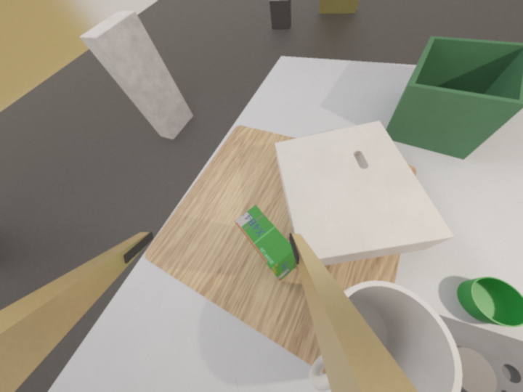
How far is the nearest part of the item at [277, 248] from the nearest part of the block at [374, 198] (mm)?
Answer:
6 millimetres.
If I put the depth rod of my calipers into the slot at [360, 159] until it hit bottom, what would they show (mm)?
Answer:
11 millimetres.
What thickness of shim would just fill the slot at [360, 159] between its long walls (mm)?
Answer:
14 millimetres.
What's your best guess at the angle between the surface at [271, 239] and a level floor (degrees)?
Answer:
0 degrees.
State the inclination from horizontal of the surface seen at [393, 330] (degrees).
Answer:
84 degrees.
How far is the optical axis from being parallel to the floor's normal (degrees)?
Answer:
30 degrees.
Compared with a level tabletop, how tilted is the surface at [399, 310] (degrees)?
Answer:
86 degrees.
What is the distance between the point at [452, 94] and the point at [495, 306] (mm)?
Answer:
290 millimetres.
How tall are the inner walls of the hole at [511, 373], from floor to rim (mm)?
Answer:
7 millimetres.
